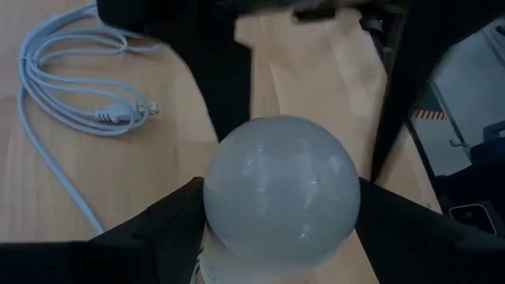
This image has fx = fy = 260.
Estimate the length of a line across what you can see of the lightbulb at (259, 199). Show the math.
Physical size ≈ 5.3 cm
Endpoints: (204, 199), (359, 199)
Size in pixels = 359 − 204 = 155 px
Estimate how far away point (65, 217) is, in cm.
19.4
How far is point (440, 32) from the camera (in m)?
0.079
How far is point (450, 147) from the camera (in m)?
1.986
